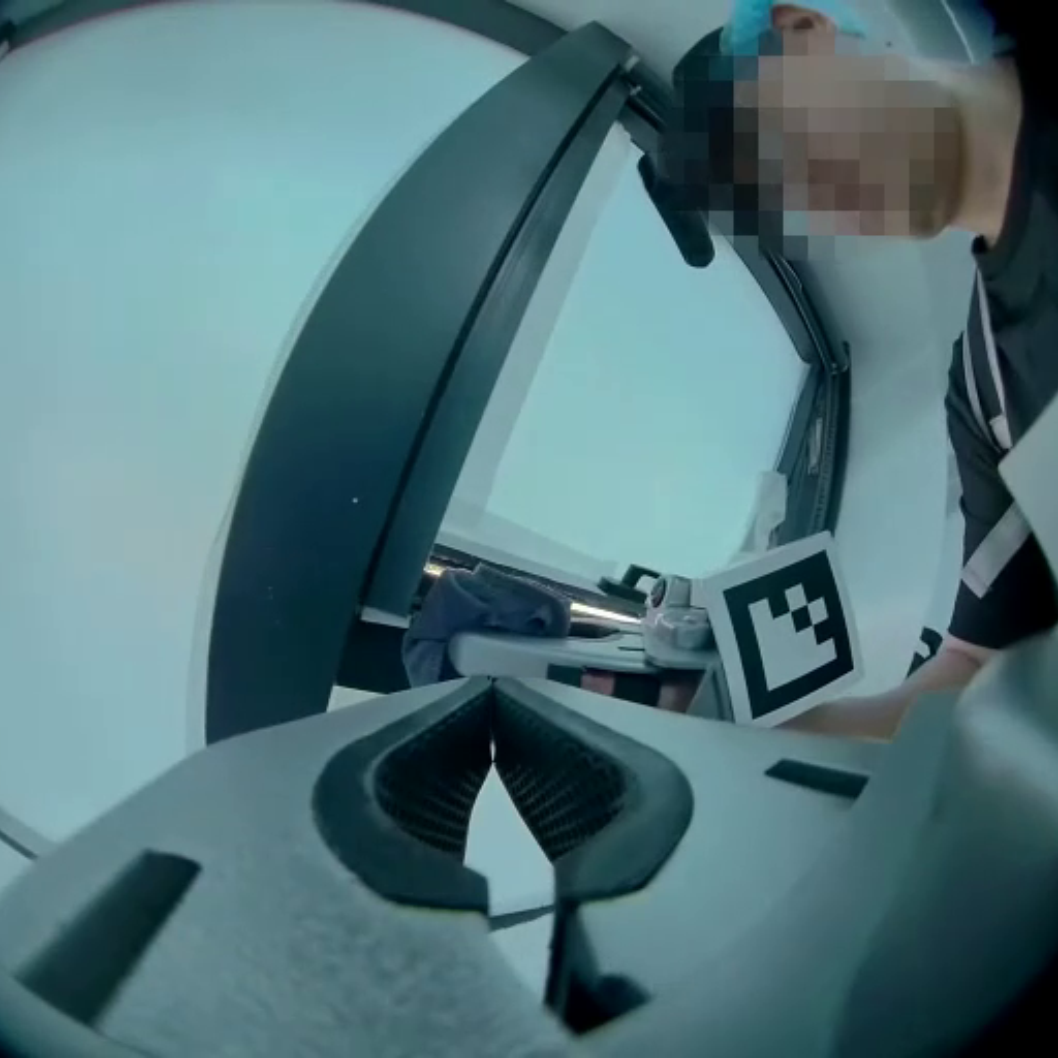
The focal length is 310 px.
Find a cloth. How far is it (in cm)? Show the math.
Pixel: (482, 608)
Edge pixels: (403, 641), (546, 587)
Size in pixels = sqrt((546 - 403)^2 + (641 - 587)^2) = 153 px
True size: about 8.6 cm
Depth = focal length * true size / size in pixels = 310 * 8.6 / 153 = 17.4 cm
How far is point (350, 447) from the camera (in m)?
0.152
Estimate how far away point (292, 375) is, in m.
0.135
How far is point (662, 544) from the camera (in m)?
0.560
